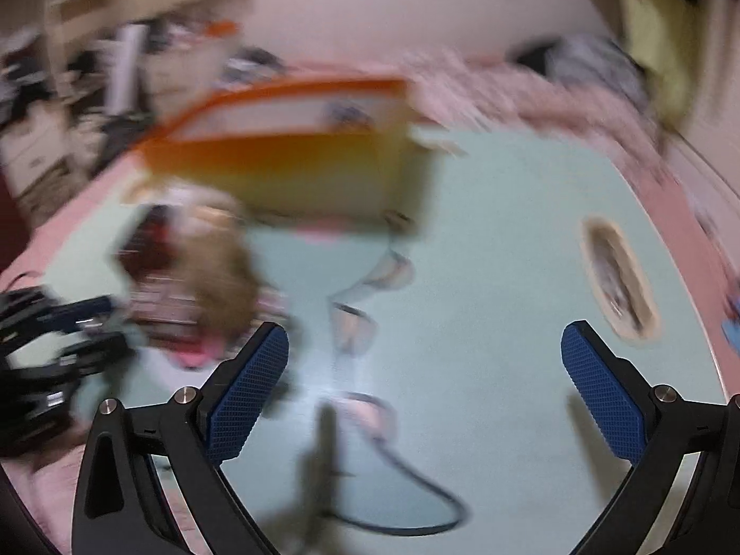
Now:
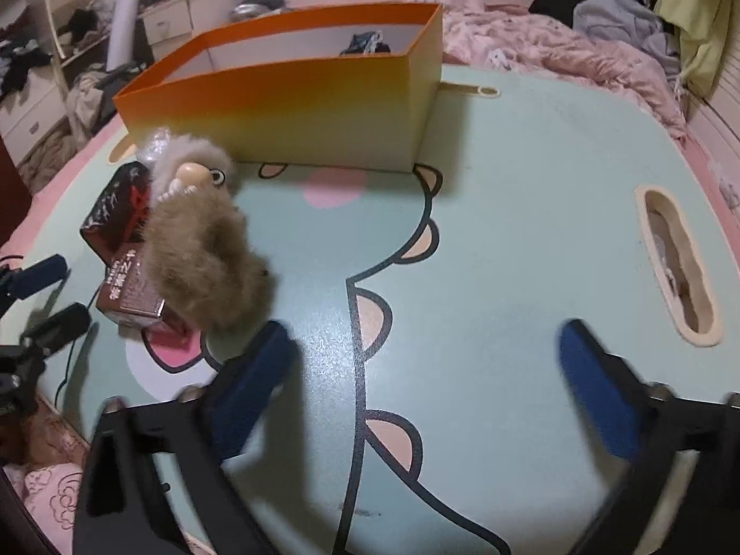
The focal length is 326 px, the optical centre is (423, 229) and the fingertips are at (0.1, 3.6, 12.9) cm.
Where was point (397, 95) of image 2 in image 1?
[370, 158]
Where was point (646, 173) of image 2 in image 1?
[593, 207]
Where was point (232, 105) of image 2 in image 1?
[235, 163]
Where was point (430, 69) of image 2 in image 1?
[401, 134]
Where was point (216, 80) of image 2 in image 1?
[221, 143]
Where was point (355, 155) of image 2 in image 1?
[339, 205]
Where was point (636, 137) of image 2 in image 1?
[587, 178]
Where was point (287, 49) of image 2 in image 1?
[281, 115]
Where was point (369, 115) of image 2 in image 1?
[349, 174]
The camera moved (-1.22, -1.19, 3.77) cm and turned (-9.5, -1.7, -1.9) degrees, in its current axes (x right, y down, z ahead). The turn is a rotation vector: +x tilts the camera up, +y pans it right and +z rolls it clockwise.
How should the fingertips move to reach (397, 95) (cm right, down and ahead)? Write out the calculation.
In image 1: (370, 158)
Lens distortion: too large to triangulate
Depth by eye: about 13.9 cm
Right of the camera: about -1.2 cm
Down from the camera: about -6.1 cm
Offset = (right, down, depth) - fingertips = (-1.2, -6.1, 13.9) - (0.1, 3.6, 12.9) = (-1.3, -9.7, 1.0) cm
Would closing now pinch that exact spot? no
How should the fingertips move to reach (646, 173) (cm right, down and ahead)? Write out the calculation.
In image 1: (593, 207)
Lens distortion: too large to triangulate
Depth by eye: about 17.9 cm
Right of the camera: about 14.9 cm
Down from the camera: about -3.8 cm
Offset = (right, down, depth) - fingertips = (14.9, -3.8, 17.9) - (0.1, 3.6, 12.9) = (14.8, -7.4, 5.0) cm
Would closing now pinch that exact spot? no
